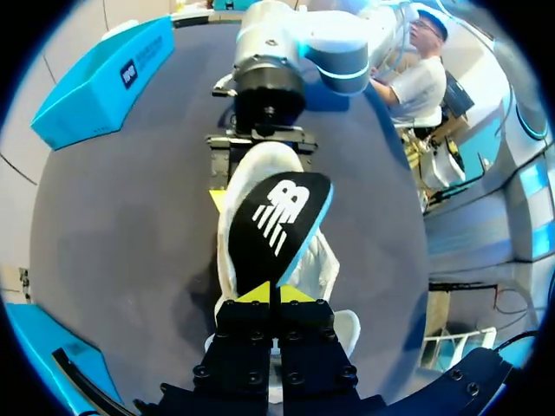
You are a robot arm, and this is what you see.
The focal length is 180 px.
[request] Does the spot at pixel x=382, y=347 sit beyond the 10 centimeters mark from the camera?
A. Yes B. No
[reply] A
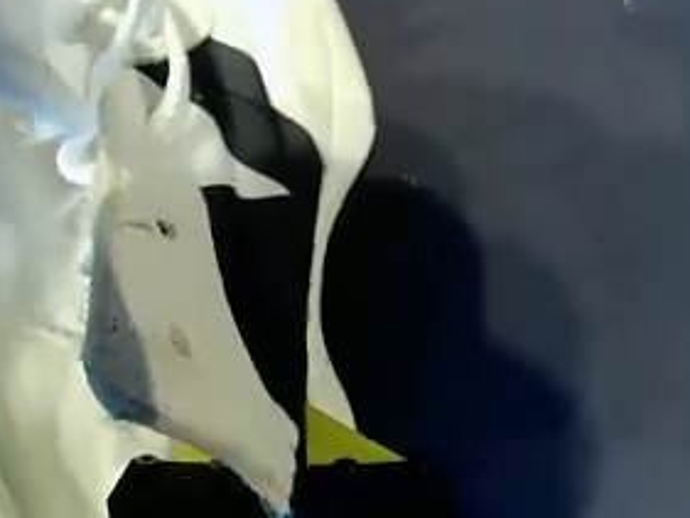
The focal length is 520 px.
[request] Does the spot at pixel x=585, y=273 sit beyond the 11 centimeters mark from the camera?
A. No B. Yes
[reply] B
